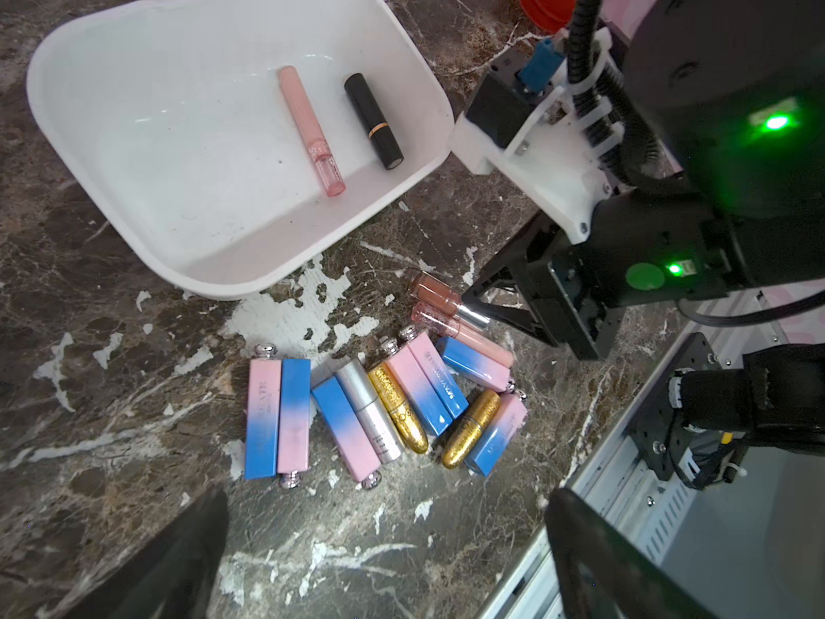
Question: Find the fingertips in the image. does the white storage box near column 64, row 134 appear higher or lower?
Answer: higher

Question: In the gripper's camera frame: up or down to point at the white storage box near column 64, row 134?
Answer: up

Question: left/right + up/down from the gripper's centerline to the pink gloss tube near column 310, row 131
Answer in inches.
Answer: left 2.4 / up 3.2

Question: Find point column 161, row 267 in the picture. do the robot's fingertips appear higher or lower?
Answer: lower

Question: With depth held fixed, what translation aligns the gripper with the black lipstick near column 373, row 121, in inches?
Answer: left 0.5 / up 3.5

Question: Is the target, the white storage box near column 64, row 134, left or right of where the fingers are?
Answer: left

